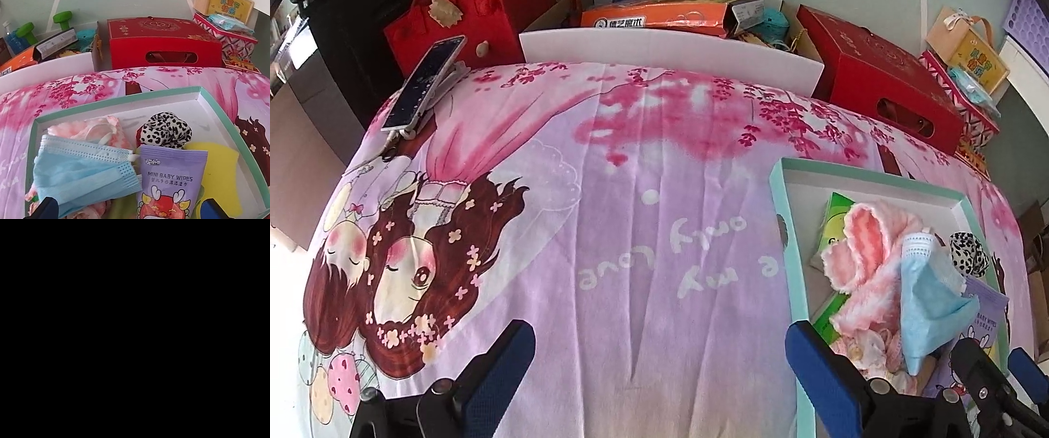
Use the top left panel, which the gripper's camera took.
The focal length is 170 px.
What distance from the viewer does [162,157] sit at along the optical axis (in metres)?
0.150

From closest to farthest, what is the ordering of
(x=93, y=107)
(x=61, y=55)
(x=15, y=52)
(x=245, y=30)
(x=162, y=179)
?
1. (x=162, y=179)
2. (x=93, y=107)
3. (x=61, y=55)
4. (x=245, y=30)
5. (x=15, y=52)

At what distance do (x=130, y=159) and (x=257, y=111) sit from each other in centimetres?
29.6

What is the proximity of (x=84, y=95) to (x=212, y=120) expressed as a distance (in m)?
0.239

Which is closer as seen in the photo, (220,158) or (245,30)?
(220,158)

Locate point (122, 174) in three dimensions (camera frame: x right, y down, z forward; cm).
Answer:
(-1.0, 5.1, 12.8)

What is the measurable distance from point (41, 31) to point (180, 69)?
572 mm

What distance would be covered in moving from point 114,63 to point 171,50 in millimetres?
160

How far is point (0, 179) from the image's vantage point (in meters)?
0.194

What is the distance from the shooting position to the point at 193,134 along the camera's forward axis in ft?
0.826

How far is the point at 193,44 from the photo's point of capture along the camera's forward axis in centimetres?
45.2

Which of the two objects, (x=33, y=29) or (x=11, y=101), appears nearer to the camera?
(x=11, y=101)

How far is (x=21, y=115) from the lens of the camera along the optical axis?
0.294 meters

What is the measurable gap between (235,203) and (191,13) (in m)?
0.712

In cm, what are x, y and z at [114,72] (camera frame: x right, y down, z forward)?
(-4.5, -8.6, 38.2)

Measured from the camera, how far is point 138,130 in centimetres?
23.6

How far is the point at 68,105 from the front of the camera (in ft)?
1.001

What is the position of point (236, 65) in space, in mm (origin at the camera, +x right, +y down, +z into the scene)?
(354, -177, 522)

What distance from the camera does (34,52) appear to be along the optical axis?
0.348m

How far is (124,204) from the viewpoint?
0.166m

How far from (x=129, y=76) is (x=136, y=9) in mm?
408

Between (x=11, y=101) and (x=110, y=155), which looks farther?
(x=11, y=101)

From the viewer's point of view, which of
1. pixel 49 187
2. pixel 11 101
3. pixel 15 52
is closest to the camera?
pixel 49 187
